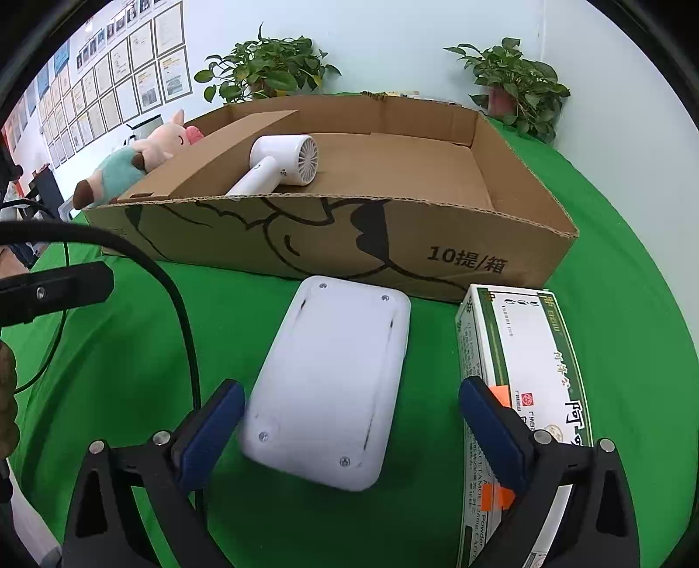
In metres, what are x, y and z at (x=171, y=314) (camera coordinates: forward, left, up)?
(0.151, 0.119, -0.008)

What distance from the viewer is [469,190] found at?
23.9 centimetres

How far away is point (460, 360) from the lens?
5.12 inches

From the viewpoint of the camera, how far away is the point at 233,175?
20.0 cm

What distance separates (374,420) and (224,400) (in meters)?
0.058

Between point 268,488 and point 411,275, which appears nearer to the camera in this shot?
point 268,488

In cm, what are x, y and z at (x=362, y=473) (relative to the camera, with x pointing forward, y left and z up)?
(8.6, -0.5, -6.5)

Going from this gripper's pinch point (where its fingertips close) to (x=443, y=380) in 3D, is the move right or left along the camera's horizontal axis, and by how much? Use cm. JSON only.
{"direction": "right", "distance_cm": 4.6}

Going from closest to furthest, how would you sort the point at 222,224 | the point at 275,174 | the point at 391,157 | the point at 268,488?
the point at 268,488 < the point at 222,224 < the point at 275,174 < the point at 391,157

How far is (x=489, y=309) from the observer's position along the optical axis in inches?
4.59

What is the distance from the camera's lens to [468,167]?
0.278 metres

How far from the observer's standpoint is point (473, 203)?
0.222 m

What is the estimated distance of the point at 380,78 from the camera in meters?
0.836

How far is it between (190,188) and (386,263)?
14.7cm

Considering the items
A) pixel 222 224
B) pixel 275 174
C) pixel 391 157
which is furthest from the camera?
pixel 391 157

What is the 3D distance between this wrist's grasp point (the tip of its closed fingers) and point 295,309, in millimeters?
43

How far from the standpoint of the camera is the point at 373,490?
0.094 metres

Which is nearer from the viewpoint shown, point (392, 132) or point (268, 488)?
point (268, 488)

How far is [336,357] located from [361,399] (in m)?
0.022

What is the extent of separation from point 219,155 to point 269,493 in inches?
9.08

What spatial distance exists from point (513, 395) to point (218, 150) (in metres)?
0.264

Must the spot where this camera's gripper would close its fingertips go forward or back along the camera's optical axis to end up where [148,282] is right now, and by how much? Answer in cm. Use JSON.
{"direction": "forward", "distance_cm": 4.0}

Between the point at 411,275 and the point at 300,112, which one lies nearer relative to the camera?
the point at 411,275

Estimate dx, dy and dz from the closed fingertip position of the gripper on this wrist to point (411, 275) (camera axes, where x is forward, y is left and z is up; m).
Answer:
(0.012, -0.032, 0.051)

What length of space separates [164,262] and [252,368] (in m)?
0.130

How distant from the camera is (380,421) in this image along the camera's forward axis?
99 millimetres

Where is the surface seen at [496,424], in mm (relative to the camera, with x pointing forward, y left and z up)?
(74, -49, -41)
